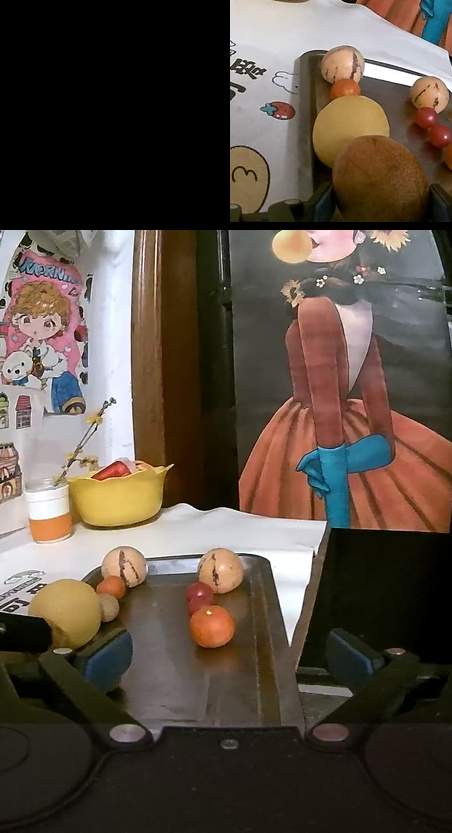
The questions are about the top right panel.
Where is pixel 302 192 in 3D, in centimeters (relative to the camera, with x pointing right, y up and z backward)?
(-2.5, -5.0, -17.3)

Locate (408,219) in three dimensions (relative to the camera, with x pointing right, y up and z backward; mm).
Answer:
(30, -50, -122)

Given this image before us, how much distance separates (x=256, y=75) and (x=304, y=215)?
21.0cm

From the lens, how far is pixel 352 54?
0.297 metres

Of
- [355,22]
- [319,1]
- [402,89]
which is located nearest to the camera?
[402,89]

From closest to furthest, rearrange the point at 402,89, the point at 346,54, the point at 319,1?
the point at 346,54 → the point at 402,89 → the point at 319,1

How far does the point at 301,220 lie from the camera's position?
0.327ft

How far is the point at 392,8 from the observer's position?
0.858 meters

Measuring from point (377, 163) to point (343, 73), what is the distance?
0.571 ft

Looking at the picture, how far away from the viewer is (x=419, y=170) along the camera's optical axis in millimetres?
136

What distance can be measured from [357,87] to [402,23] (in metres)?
0.678

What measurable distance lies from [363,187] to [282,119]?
131 millimetres

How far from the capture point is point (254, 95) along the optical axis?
25.5 cm

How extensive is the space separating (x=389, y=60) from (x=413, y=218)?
1.115ft

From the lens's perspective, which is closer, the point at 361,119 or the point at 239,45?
the point at 361,119

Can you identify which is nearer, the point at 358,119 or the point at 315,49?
the point at 358,119

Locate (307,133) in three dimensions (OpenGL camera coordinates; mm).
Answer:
(-27, -18, -224)

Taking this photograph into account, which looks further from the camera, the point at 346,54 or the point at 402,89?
the point at 402,89

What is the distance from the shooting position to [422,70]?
435 mm

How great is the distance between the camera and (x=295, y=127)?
240 millimetres

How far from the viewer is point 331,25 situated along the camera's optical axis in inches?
18.97

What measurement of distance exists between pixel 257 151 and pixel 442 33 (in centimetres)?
82.8

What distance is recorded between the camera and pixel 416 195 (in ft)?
0.412
